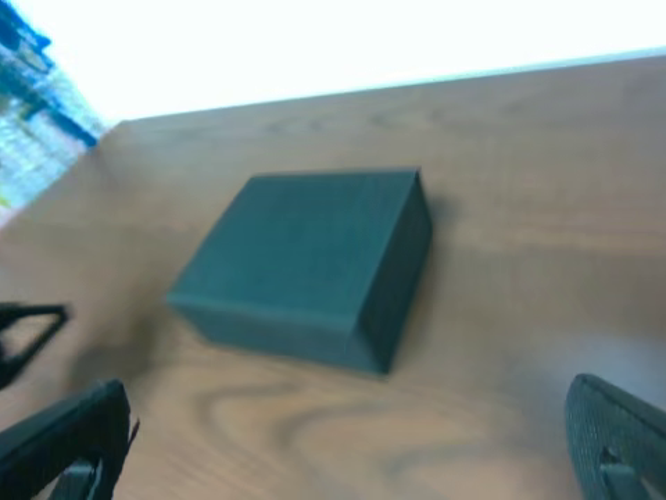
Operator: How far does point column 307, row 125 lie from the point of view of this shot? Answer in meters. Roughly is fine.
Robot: 0.74 m.
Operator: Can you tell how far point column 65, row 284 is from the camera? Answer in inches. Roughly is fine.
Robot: 26 in.
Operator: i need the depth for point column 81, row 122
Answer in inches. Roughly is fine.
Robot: 41 in.
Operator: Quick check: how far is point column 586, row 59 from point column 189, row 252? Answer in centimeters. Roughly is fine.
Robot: 60 cm.
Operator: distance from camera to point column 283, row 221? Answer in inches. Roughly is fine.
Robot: 17 in.
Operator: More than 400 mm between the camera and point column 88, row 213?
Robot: Yep.
